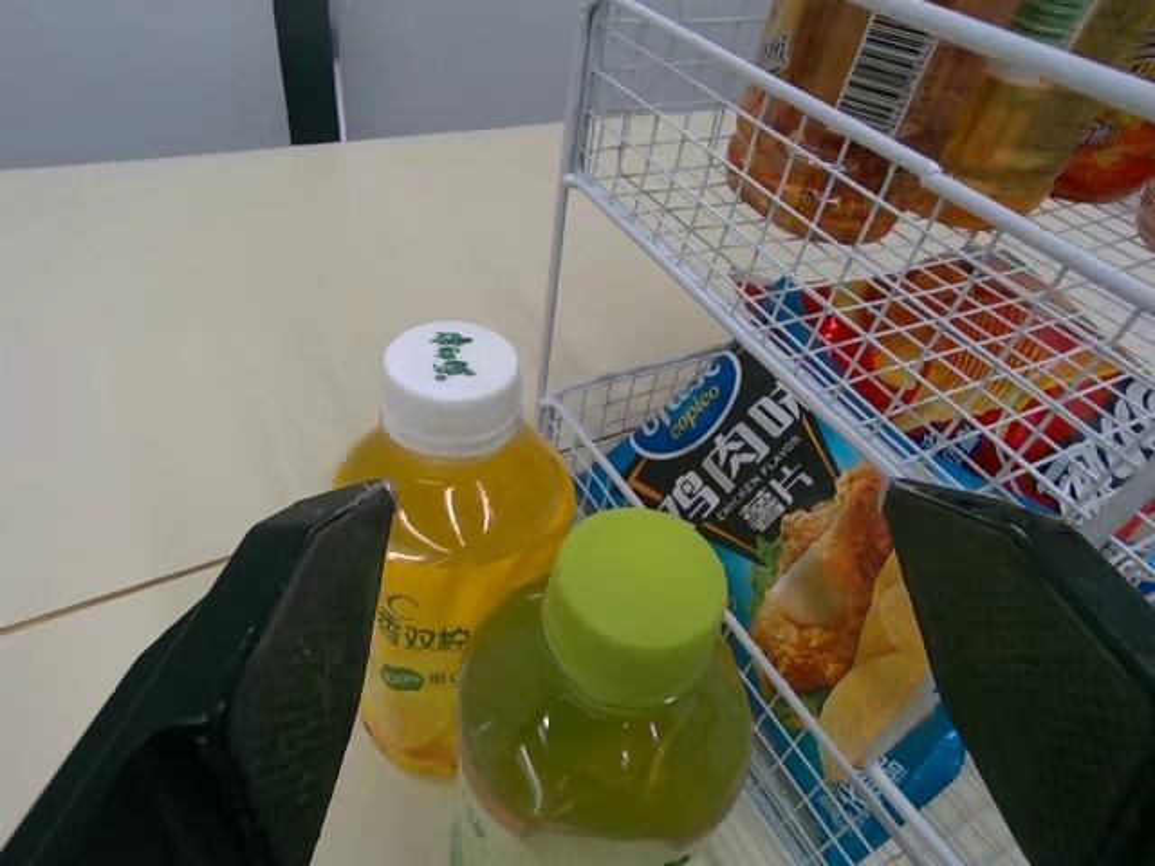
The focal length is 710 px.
1. A scanner reads this picture one horizontal line at a time, beginning with the top line. Which of the white cap at (452, 405) or the green cap at (636, 590) does it reach first?
1: the white cap
2: the green cap
1
2. If you cut the photo vertically between the green cap at (636, 590) and the white cap at (452, 405), would the white cap at (452, 405) be on the left-hand piece?
1: no
2: yes
2
3. If the two objects switched spots, which would shift right in the camera's view, the green cap at (636, 590) or the white cap at (452, 405)?
1: the white cap
2: the green cap
1
4. Would a line sliding down from the top of the photo reach the green cap at (636, 590) before the white cap at (452, 405)?
1: yes
2: no
2
